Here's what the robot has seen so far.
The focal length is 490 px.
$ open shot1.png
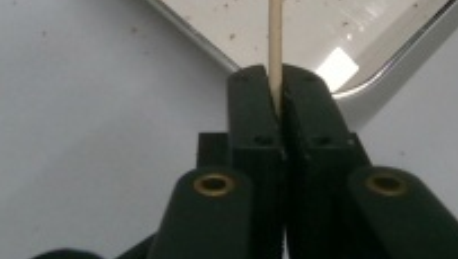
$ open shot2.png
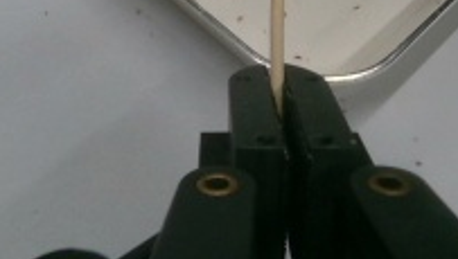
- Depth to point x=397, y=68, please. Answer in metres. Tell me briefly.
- Approximately 0.159m.
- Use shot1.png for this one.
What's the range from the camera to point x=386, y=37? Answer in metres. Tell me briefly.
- 0.170m, roughly.
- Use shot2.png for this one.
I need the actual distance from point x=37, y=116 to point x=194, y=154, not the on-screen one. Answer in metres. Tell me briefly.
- About 0.048m apart.
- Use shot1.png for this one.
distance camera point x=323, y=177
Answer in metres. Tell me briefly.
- 0.069m from the camera.
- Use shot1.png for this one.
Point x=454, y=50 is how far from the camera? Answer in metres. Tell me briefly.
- Estimated at 0.173m.
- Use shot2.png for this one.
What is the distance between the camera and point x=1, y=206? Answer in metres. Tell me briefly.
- Maybe 0.130m.
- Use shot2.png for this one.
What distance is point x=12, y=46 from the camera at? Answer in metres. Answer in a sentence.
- It's roughly 0.152m from the lens.
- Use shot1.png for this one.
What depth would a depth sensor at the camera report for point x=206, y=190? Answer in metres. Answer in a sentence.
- Point x=206, y=190 sits about 0.067m away.
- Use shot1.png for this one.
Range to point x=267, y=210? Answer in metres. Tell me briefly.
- Estimated at 0.072m.
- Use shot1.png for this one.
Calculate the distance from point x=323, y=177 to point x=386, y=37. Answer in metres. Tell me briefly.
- Around 0.117m.
